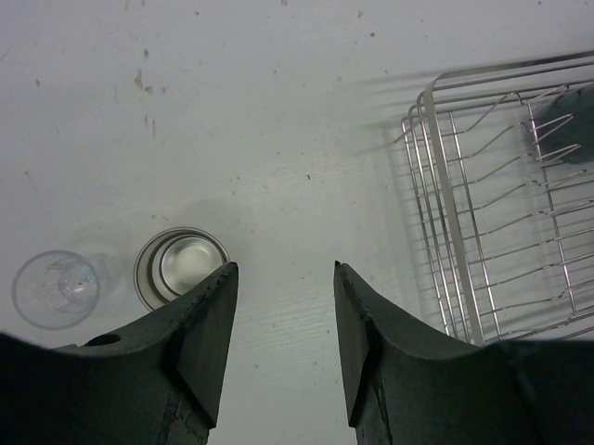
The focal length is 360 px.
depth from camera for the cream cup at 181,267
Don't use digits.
thirty-seven centimetres
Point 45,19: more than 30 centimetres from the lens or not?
yep
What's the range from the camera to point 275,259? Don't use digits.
thirty-nine centimetres
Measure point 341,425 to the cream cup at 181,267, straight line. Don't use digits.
twenty-five centimetres
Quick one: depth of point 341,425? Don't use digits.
forty centimetres
